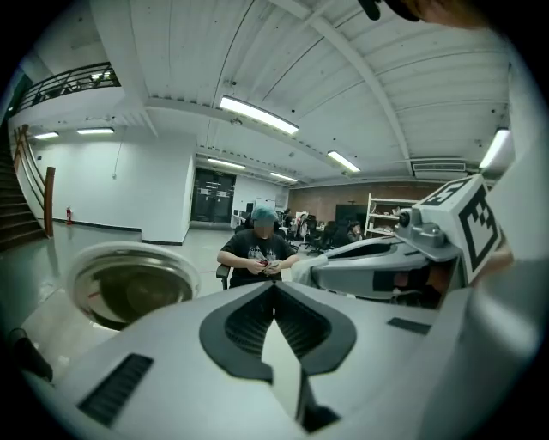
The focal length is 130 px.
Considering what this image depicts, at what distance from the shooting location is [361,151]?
8.488ft

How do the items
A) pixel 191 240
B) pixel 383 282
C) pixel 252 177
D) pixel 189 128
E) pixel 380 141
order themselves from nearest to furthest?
pixel 383 282 < pixel 380 141 < pixel 189 128 < pixel 191 240 < pixel 252 177

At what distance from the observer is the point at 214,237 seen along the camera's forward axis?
159.05 inches

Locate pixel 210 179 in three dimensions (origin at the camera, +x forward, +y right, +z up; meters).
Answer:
(4.631, -2.460, 1.564)

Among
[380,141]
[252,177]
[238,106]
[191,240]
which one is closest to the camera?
[238,106]

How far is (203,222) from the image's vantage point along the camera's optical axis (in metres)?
4.786

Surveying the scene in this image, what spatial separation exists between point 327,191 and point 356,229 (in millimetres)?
2568

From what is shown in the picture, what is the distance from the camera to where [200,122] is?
7.160ft

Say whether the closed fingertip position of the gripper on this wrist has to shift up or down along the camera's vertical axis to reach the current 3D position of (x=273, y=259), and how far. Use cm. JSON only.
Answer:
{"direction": "down", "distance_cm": 27.7}

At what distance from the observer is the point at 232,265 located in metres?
0.884

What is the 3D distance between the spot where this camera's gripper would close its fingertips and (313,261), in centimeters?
3.7

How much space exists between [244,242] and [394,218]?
12.292 ft

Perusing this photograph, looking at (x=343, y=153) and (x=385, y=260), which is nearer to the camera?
(x=385, y=260)

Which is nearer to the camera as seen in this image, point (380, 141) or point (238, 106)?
point (238, 106)

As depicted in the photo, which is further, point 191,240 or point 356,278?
point 191,240

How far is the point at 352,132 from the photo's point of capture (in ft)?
6.622

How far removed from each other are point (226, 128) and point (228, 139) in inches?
20.76

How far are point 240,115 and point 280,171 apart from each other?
2885 mm

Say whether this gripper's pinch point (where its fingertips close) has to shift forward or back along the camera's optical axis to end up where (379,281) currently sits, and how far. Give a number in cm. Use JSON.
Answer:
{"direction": "back", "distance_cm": 3.1}

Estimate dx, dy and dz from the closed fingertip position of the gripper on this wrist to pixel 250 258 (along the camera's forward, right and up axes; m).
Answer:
(0.874, -0.195, -0.251)

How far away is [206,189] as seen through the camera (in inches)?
182.63

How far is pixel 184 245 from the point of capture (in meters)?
2.942

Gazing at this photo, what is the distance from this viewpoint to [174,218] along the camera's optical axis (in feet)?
8.978

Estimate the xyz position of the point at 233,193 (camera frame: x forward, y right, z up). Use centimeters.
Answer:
(473.7, -152.0, 97.0)

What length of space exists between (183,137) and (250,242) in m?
3.409

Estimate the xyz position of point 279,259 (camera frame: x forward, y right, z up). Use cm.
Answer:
(109.1, 4.5, -34.3)

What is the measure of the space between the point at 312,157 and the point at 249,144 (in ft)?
5.722
